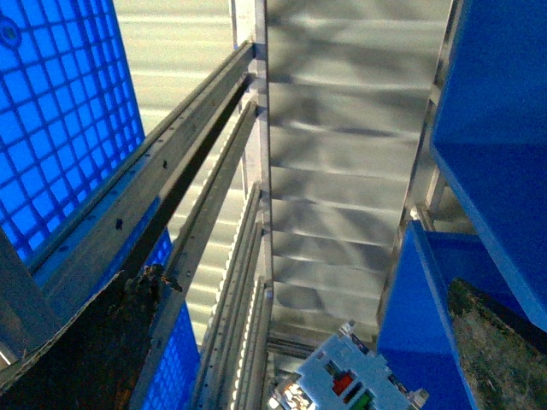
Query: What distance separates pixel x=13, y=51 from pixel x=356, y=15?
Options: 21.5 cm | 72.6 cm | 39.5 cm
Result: 72.6 cm
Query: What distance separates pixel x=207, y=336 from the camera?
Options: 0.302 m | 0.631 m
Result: 0.631 m
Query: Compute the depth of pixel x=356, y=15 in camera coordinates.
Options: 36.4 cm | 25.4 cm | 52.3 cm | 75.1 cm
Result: 75.1 cm
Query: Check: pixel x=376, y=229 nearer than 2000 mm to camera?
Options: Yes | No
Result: Yes
